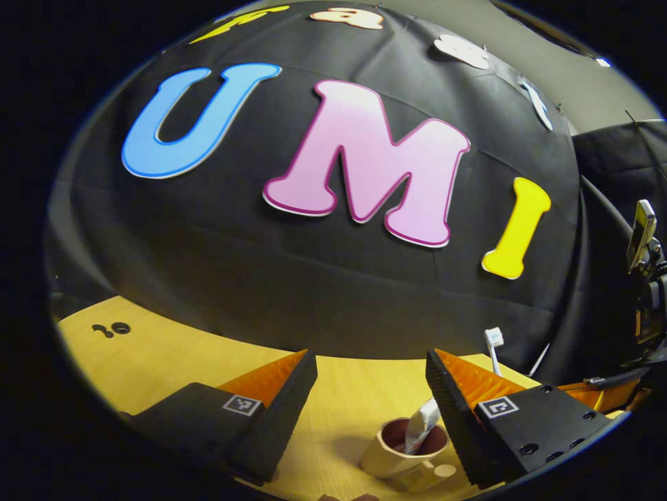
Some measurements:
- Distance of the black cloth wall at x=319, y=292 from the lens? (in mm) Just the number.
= 400
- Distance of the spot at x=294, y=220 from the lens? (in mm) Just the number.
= 369
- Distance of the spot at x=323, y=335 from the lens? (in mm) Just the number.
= 423
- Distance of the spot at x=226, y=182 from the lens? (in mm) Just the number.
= 336
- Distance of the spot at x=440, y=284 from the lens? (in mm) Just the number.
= 427
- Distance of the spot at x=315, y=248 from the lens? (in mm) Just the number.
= 383
